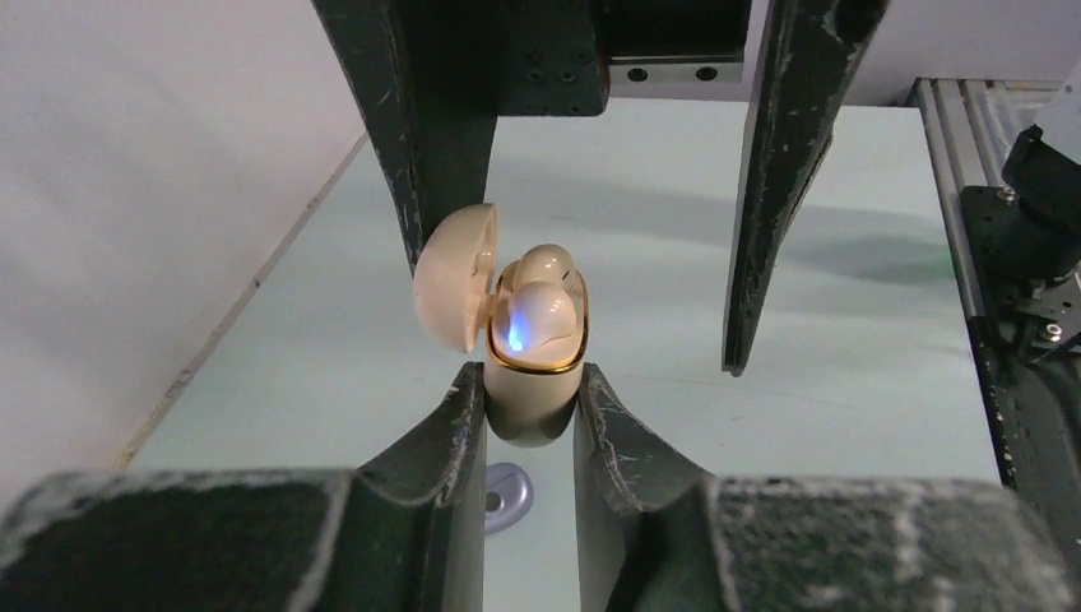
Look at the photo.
Estimate the distance from the camera to the cream charging case at (530,376).
A) 30.3 centimetres B) 11.4 centimetres C) 18.6 centimetres D) 7.0 centimetres
B

Tell me the distance from the viewpoint to the earbud at (542,313).
A) 7.3 centimetres B) 11.9 centimetres C) 19.4 centimetres D) 4.5 centimetres
B

gripper aperture needed for the earbud at (542,313)?
1.5 centimetres

